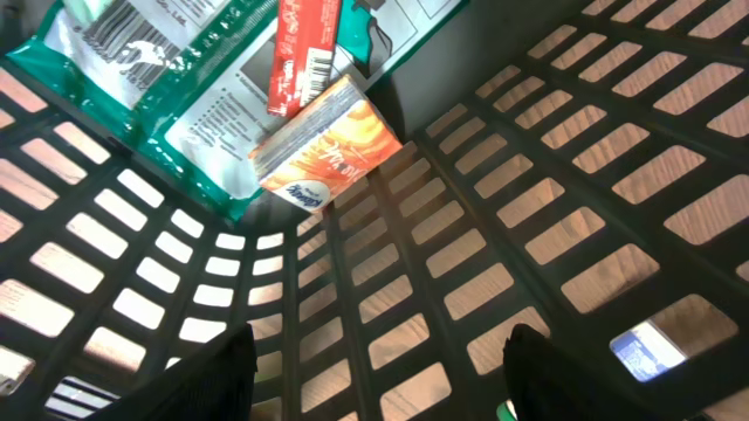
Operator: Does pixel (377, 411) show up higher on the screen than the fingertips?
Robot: no
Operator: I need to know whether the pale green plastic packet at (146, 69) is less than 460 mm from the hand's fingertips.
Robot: yes
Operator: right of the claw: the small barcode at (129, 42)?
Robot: no
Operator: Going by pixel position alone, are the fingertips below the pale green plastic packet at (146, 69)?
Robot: yes
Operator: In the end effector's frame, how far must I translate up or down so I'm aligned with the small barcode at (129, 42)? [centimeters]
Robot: up: 6.5 cm
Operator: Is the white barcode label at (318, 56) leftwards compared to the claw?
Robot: yes
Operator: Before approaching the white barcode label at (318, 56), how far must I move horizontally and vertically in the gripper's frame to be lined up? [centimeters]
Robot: left: 3.0 cm and up: 5.7 cm
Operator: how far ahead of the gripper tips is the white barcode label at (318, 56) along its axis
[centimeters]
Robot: ~14.4 cm
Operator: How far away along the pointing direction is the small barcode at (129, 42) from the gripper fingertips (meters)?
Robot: ~0.138 m
